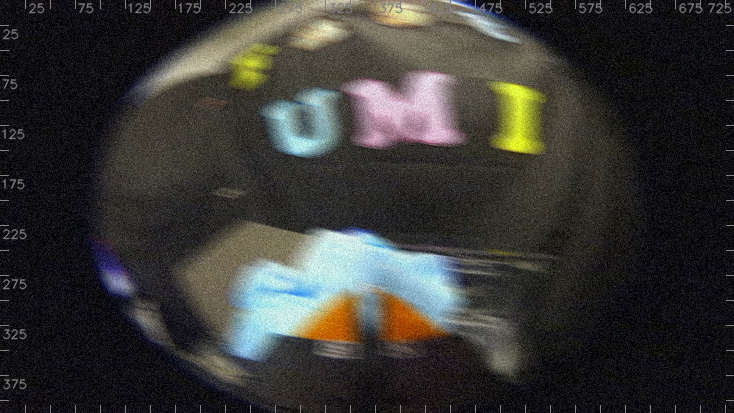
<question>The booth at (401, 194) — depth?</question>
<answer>754 mm</answer>
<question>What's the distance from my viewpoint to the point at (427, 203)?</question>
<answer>738 mm</answer>
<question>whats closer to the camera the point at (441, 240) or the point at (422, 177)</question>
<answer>the point at (422, 177)</answer>
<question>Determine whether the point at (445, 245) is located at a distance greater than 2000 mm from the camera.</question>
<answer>no</answer>
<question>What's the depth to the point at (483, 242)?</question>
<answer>745 mm</answer>
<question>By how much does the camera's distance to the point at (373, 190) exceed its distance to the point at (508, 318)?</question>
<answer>507 mm</answer>
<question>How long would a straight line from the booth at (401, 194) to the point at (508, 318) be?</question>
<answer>633 mm</answer>
